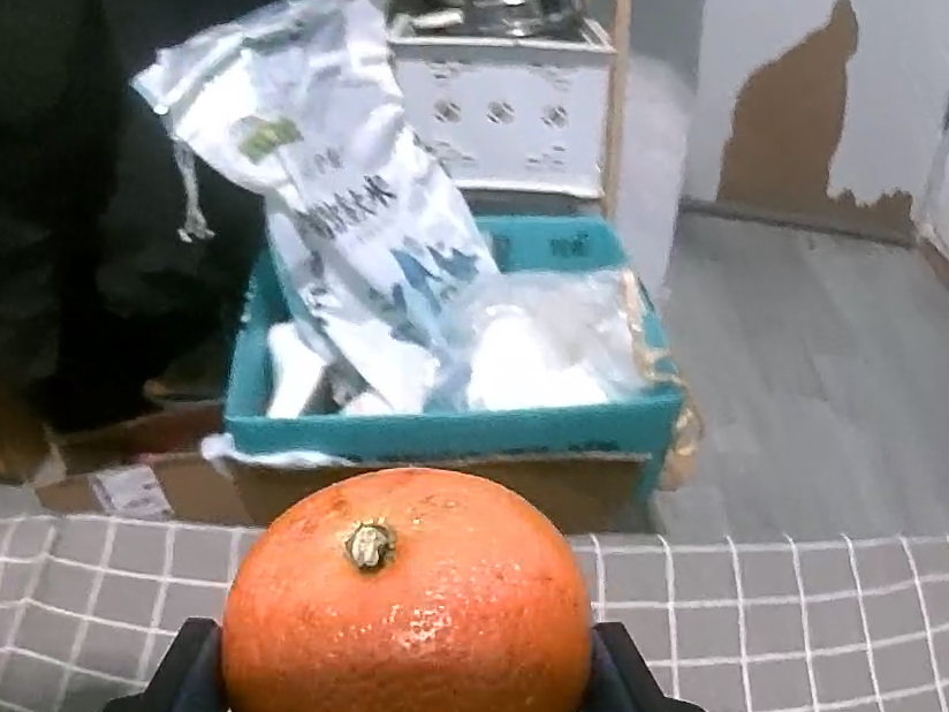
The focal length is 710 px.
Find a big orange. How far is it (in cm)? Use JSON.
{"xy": [410, 619], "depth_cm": 9.3}
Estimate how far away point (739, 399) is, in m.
1.054
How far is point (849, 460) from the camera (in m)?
0.945
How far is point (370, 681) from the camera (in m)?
0.090
